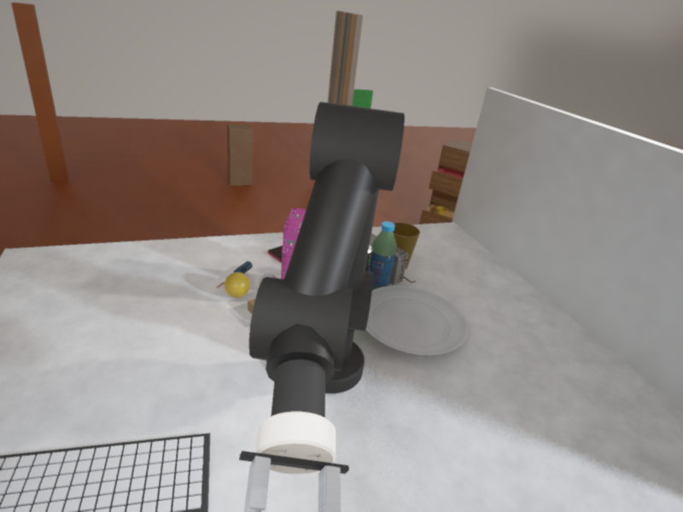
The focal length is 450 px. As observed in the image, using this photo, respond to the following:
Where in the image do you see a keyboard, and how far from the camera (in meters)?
[110, 477], 0.617 meters

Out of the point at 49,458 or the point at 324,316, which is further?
the point at 49,458

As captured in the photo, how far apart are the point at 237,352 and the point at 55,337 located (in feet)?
1.134

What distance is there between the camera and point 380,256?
1072 mm

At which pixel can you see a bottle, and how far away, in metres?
[382,256], 1.070 metres

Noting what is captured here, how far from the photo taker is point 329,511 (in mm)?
412

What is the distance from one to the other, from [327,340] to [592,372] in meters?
0.714

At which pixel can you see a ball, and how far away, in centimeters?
(236, 284), 99.8 centimeters

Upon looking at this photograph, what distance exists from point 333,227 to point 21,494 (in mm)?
535

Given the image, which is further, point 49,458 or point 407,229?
point 407,229

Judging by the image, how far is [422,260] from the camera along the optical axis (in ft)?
4.220

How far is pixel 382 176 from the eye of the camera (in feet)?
1.882

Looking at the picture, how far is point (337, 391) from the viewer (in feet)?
2.654

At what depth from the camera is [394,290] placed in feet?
3.616

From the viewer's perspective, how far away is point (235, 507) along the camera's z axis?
0.618 meters

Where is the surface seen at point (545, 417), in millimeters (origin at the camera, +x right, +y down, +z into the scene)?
(376, 298, 823)

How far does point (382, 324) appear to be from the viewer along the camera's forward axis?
100.1 centimetres

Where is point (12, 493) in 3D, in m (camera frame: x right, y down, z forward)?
(-0.431, 0.311, 0.586)

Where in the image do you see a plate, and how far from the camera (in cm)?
(416, 321), 102.6 cm

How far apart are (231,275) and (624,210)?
0.869m

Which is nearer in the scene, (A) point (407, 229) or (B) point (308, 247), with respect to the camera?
(B) point (308, 247)
